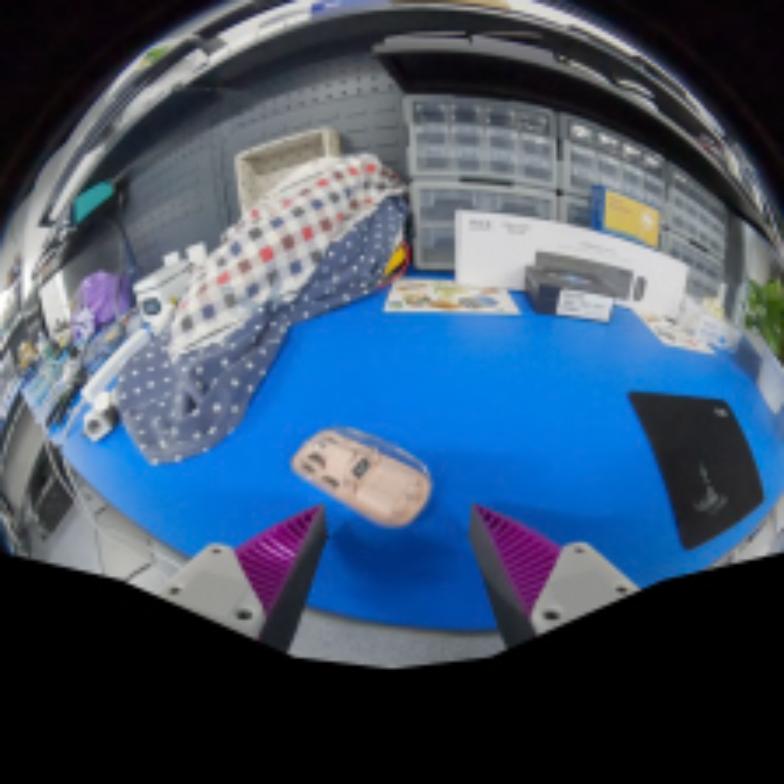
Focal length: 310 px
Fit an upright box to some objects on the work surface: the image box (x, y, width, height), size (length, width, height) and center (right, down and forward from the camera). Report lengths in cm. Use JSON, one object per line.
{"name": "beige computer mouse", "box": [290, 430, 140, 98], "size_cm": [11.0, 6.2, 1.8], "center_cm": [-2.2, 5.9, 23.0]}

